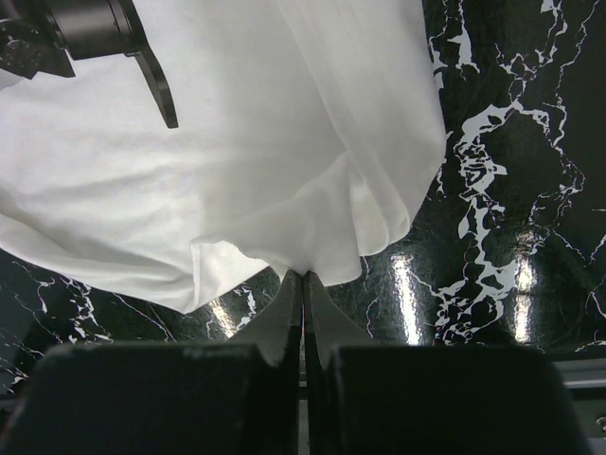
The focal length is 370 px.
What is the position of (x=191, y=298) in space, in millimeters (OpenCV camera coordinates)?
(-87, 50, 279)

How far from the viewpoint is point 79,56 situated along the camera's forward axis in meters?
0.191

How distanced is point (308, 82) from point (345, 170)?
1.92 inches

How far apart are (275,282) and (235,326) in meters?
0.065

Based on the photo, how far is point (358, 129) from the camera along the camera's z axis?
0.630ft

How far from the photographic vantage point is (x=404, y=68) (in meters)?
0.171

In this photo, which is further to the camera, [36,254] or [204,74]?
[36,254]

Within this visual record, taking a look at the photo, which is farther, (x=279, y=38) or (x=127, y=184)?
(x=127, y=184)

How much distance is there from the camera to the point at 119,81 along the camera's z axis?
19.6 centimetres

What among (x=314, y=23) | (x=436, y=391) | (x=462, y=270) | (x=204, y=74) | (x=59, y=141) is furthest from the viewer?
(x=462, y=270)

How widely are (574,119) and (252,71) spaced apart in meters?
0.168

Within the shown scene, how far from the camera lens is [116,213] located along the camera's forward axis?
24.6 centimetres

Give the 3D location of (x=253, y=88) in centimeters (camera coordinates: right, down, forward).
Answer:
(-2.8, -7.4, 19.3)

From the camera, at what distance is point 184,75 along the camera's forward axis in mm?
192

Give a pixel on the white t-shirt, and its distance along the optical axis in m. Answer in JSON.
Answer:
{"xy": [237, 142], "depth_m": 0.211}

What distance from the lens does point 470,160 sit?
20.8 cm

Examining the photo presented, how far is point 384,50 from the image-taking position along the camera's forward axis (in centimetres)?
16.9

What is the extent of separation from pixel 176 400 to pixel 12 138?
26.4 centimetres
